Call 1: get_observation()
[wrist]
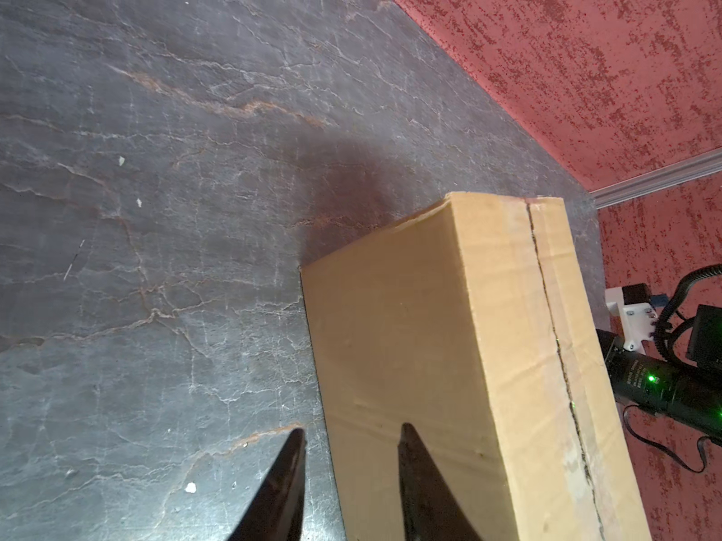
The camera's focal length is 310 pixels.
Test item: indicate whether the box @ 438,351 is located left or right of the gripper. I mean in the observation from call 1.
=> Right.
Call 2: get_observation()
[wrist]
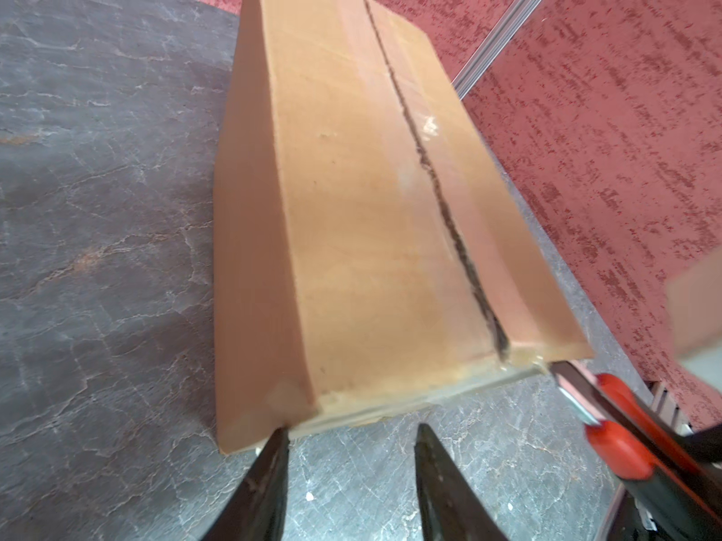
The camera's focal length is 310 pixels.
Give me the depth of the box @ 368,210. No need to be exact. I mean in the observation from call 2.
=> 0.11 meters.
